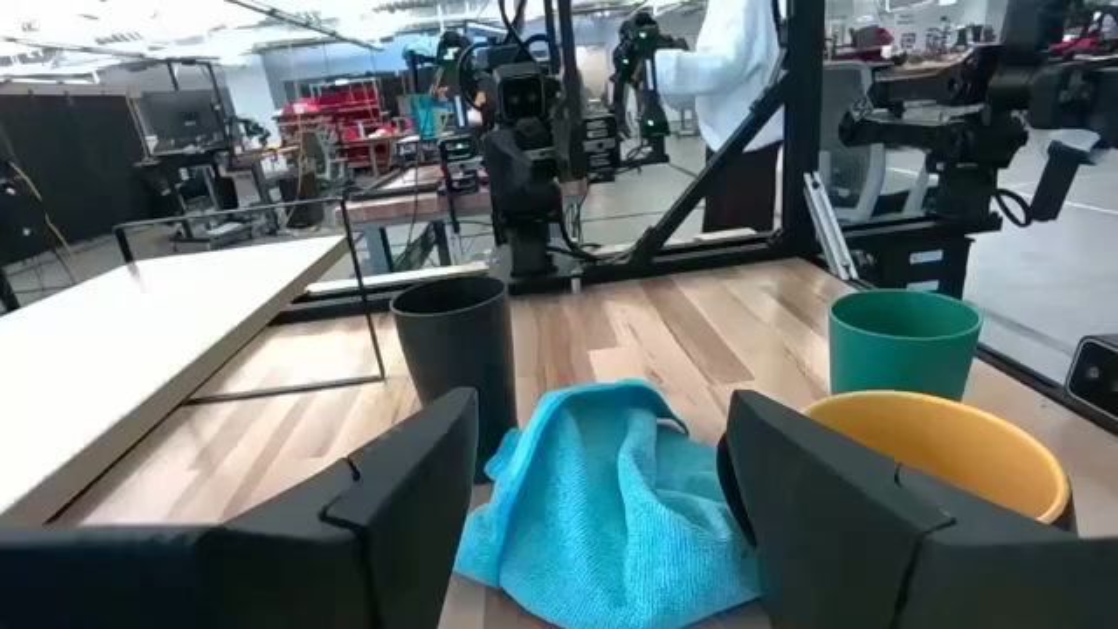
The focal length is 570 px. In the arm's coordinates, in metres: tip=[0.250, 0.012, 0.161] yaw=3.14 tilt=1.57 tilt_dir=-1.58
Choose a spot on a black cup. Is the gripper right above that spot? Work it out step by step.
Black cup: at (463, 357)
Spot straight below the gripper: below the picture
Gap right in the picture ≈ -0.084 m
Gap up in the picture ≈ 0.235 m
Picture right, in the arm's axes = (cos(yaw), sin(yaw)) = (cos(3.14), sin(3.14)) = (-1.000, 0.002)
Picture up, in the arm's axes = (-sin(yaw), cos(yaw)) = (-0.002, -1.000)
Move = gap right × picture right + gap up × picture up = -0.084 × (-1.000, 0.002) + 0.235 × (-0.002, -1.000) = (0.084, -0.235) m
Goal = tip + move = (0.250, 0.012) + (0.084, -0.235) = (0.334, -0.223) m
Distance to move = √(0.084² + (-0.235)²) = 0.250 m
Lined up (within 0.02 m)? 0.250 ≥ 0.02, so no
